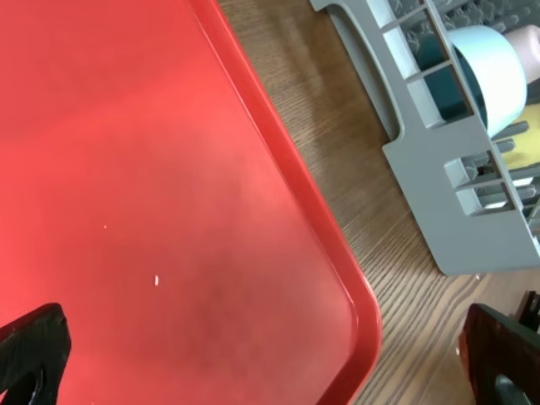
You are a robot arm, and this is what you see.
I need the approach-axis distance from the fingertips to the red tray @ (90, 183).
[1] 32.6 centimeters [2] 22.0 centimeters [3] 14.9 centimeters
[3] 14.9 centimeters
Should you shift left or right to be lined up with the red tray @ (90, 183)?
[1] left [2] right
[1] left
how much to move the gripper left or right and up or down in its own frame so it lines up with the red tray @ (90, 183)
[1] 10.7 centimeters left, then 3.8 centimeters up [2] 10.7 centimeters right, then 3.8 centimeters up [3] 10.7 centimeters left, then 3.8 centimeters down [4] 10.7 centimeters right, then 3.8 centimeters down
[3] 10.7 centimeters left, then 3.8 centimeters down
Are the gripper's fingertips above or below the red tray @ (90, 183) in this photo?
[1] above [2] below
[2] below
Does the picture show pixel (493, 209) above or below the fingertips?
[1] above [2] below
[1] above
